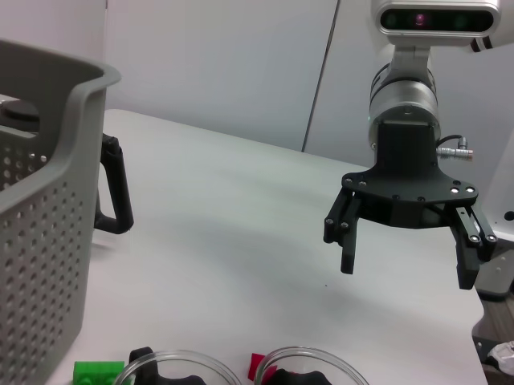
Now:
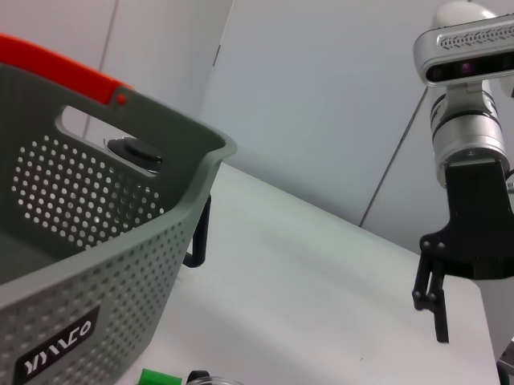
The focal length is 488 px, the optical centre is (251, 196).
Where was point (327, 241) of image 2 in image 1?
[268, 174]
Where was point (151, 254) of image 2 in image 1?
[30, 230]
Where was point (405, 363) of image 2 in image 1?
[369, 281]
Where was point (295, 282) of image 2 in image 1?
[240, 224]
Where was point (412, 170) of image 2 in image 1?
[342, 83]
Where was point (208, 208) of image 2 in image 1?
[119, 163]
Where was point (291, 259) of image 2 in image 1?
[233, 201]
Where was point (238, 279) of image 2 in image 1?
[177, 235]
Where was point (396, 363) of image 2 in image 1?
[360, 283]
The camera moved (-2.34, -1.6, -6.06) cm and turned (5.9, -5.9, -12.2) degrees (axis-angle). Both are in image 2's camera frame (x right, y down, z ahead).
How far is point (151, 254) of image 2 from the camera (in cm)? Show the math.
In image 1: (30, 230)
Lens distortion: small
Without the rotation = (30, 230) rotated by (-5.9, 5.9, 12.2) degrees = (79, 237)
Shift in x = 79 - 151 = -72 px
Pixels from centre = 79 - 251 = -172 px
Depth = (focal length * move right - pixels from centre * move ahead) / shift = (488 * (-2.34) - (-172) * (-6.06)) / (-72) = (-1141.92 - 1042.32) / (-72) = -2184.24 / (-72) = 30.3 cm
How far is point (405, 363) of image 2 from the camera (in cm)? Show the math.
In image 1: (369, 281)
Lens distortion: small
Without the rotation = (369, 281) rotated by (-5.9, 5.9, 12.2) degrees = (400, 367)
Shift in x = 400 - 405 = -5 px, too small to triangulate
Estimated depth: about 54.6 cm
